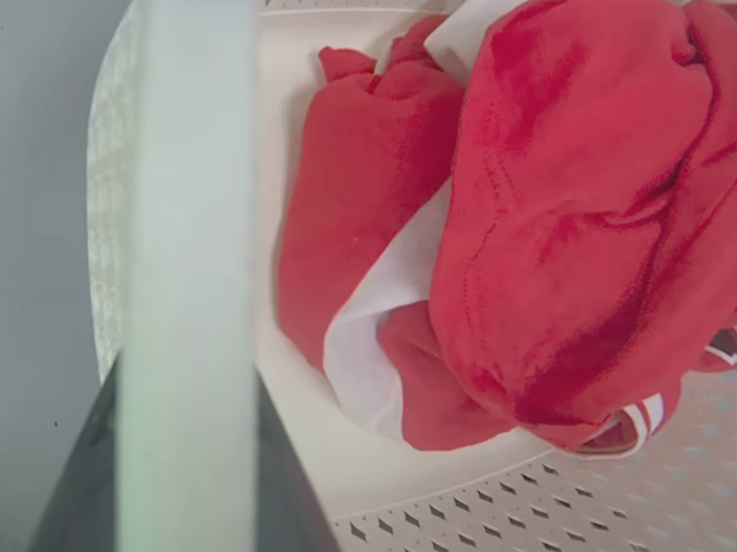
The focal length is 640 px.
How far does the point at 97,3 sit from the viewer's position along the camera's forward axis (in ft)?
1.262

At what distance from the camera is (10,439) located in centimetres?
39.8

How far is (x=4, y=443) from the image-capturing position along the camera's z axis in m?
0.396

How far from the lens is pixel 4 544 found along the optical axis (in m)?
0.404

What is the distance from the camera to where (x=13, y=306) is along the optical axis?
389 millimetres

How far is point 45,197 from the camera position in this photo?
387 millimetres

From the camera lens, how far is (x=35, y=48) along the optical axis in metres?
0.371

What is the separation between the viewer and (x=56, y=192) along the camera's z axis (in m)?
0.390

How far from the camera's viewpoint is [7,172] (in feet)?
1.222
